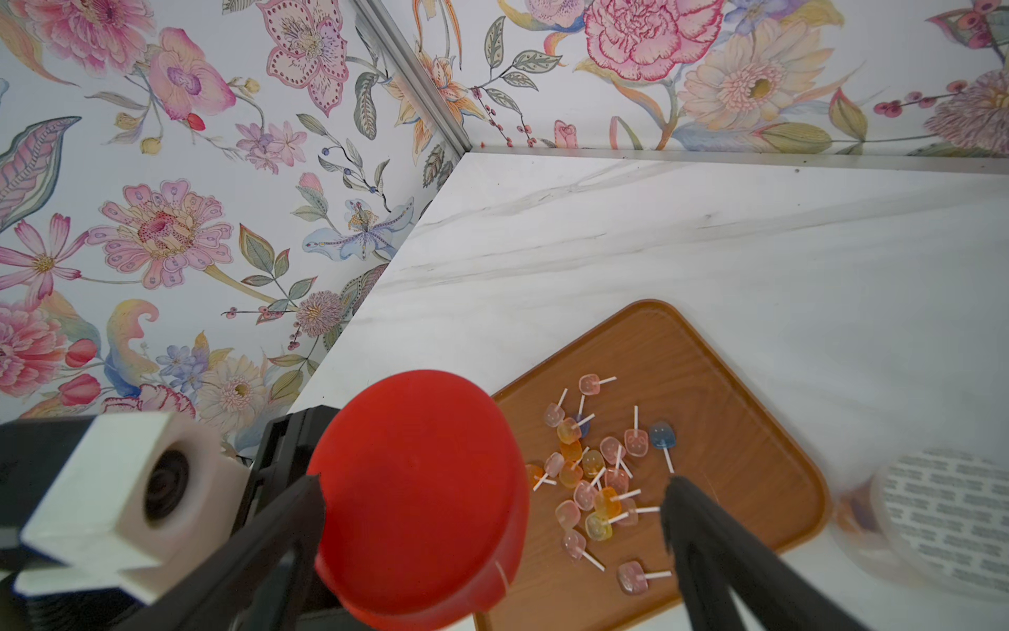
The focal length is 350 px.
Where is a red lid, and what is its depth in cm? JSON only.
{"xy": [418, 467], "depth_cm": 10.0}
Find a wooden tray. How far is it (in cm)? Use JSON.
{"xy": [733, 452], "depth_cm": 29.2}
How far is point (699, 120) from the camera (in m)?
0.443
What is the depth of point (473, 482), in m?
0.098
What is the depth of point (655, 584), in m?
0.279
